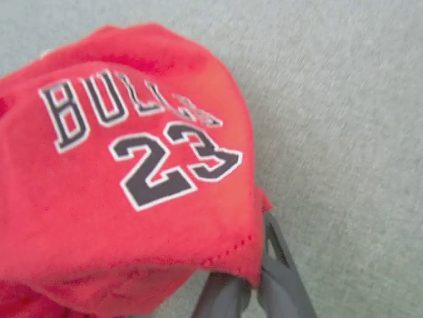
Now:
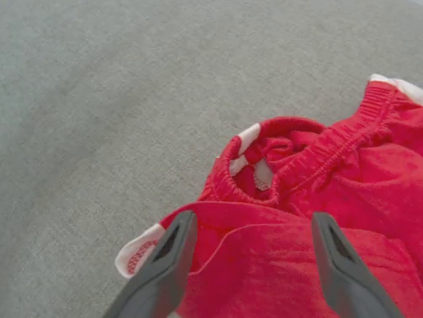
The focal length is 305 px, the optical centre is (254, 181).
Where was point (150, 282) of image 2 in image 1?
on the gripper
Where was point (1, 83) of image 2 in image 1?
out of view
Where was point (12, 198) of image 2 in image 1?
out of view
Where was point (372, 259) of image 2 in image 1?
out of view
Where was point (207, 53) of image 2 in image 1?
hidden
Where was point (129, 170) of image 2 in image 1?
out of view
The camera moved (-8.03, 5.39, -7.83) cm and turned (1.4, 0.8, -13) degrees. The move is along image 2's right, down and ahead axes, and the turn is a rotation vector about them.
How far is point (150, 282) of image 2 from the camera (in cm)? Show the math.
Match in image 1: it moves with the camera, so can't triangulate
Depth by eye: about 7.9 cm
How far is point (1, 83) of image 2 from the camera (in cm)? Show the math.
Match in image 1: out of view, so can't triangulate
Depth by eye: about 25.9 cm
